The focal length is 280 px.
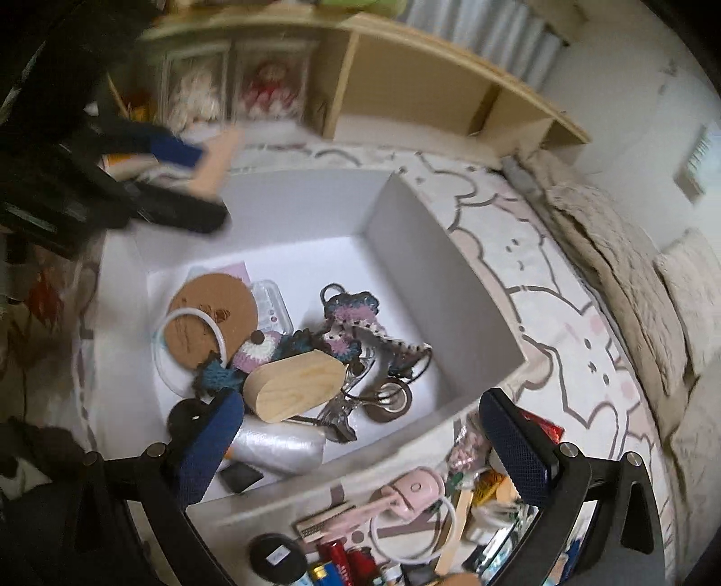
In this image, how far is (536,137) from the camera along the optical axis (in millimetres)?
647

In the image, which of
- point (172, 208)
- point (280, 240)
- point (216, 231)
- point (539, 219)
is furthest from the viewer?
point (539, 219)

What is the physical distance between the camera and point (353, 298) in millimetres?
266

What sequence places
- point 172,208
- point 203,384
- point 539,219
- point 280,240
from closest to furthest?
point 172,208 → point 203,384 → point 280,240 → point 539,219

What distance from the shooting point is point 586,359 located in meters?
0.398

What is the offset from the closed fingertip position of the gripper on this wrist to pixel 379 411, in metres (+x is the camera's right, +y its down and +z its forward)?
(0.014, 0.058, 0.122)

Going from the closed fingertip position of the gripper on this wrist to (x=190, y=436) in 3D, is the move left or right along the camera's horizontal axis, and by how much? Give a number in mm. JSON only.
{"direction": "left", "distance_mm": 58}

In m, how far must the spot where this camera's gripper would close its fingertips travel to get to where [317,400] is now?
0.118

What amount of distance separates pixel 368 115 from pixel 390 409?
785 mm

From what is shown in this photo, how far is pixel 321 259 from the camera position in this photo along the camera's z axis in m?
0.345

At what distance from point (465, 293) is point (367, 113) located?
2.299ft

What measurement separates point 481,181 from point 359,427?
2.155 ft

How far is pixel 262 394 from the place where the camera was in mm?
189

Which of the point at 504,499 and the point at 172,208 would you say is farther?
the point at 504,499

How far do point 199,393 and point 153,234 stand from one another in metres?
0.170

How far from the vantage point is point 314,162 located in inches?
17.54

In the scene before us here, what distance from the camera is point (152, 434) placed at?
6.11 inches

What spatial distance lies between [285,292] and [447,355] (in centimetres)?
19.4

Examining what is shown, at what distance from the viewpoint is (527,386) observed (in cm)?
33.9

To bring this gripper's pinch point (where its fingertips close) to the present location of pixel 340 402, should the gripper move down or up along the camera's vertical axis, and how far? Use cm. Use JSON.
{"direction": "down", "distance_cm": 4.8}

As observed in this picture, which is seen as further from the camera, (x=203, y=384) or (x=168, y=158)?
(x=203, y=384)

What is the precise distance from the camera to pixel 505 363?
0.755 feet

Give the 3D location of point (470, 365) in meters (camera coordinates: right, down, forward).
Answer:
(0.111, 0.057, 0.270)

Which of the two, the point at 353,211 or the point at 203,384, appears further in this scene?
the point at 353,211

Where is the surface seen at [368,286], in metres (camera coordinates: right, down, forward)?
(0.007, -0.030, 0.345)

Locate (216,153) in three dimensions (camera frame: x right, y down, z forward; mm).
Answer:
(-84, -90, 125)

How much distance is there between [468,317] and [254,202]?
247 mm
